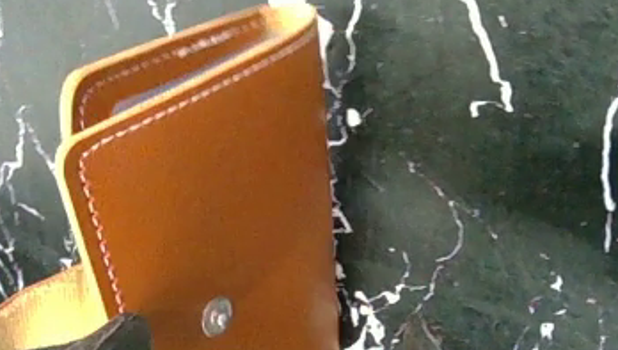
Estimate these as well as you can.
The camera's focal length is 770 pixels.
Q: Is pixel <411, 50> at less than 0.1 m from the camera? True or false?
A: False
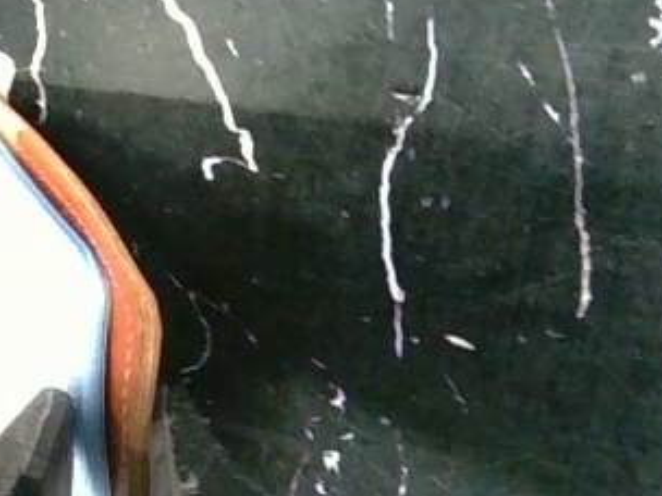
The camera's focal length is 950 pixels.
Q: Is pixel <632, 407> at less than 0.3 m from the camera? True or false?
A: True
